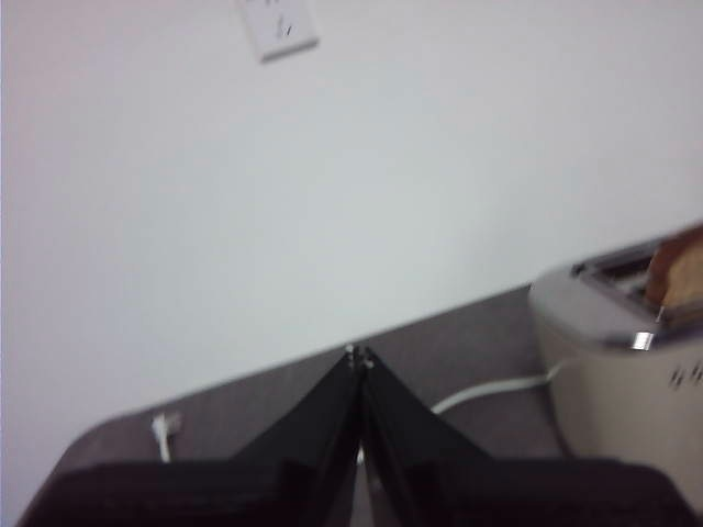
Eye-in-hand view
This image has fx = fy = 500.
Between the surface at [23, 392] and the surface at [642, 336], the one lying at greater depth is the surface at [23, 392].
The surface at [192, 197] and the surface at [625, 68] are 68.6 centimeters apart.
The distance from the camera to the surface at [192, 197] is 75.0 centimeters.
From the viewpoint of this photo, the surface at [500, 170] is 79.4 centimeters away.
The segment joining the surface at [500, 170] and the surface at [642, 336] has a length of 50.7 centimeters.
